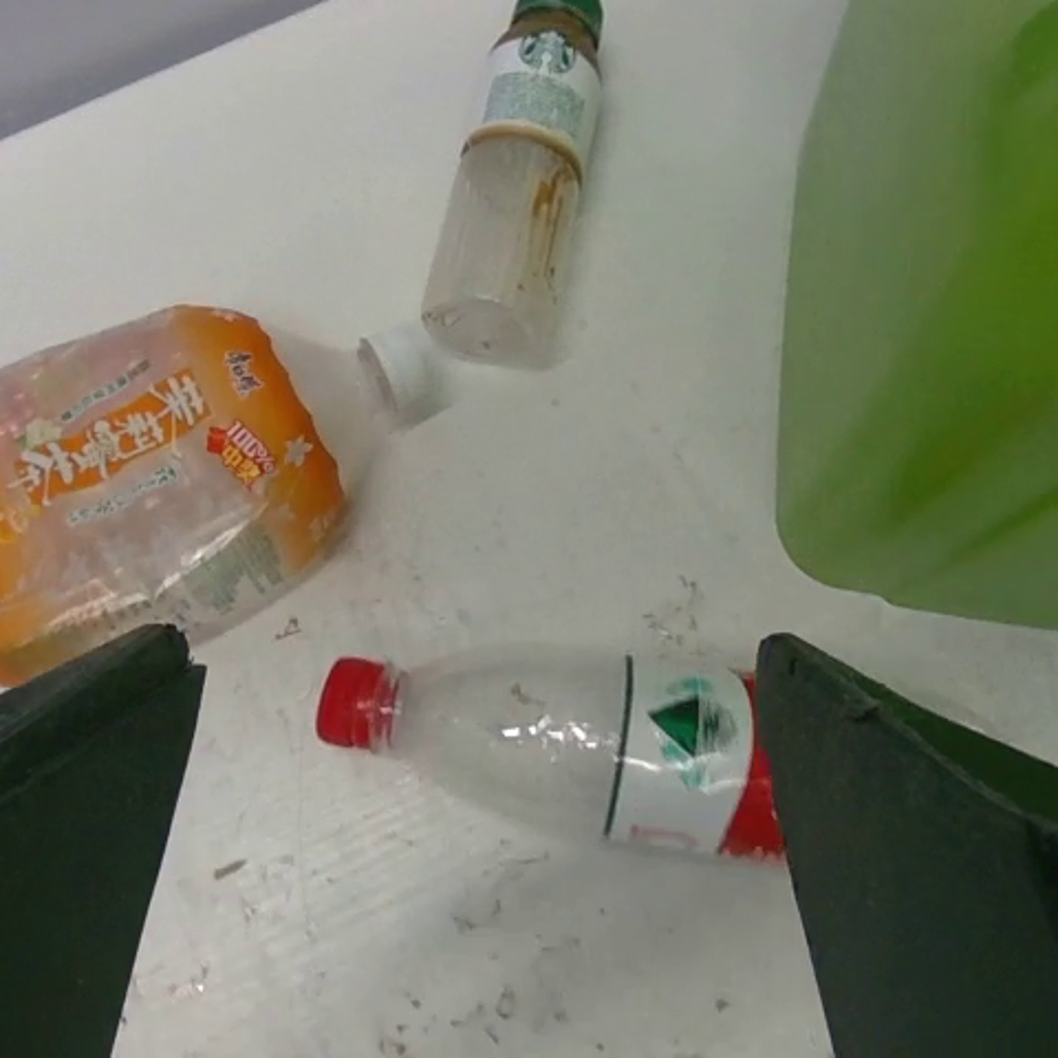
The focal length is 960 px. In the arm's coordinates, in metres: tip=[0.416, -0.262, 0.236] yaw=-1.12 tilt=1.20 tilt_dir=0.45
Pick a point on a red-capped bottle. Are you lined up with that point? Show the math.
Red-capped bottle: at (600, 743)
Going straight down, the gripper lands at: (498, 763)
Gap right in the picture ~ 0.034 m
Gap up in the picture ~ 0.004 m
Picture right, in the arm's axes = (cos(yaw), sin(yaw)) = (cos(-1.12), sin(-1.12)) = (0.436, -0.900)
Picture up, in the arm's axes = (-sin(yaw), cos(yaw)) = (0.900, 0.436)
Move = gap right * picture right + gap up * picture up = 0.034 * (0.436, -0.900) + 0.004 * (0.900, 0.436) = (0.018, -0.029) m
Goal = tip + move = (0.416, -0.262) + (0.018, -0.029) = (0.434, -0.291) m
Distance to move = sqrt(0.018**2 + (-0.029)**2) = 0.034 m
Lined up (within 0.02 m)? 0.034 >= 0.02, so no
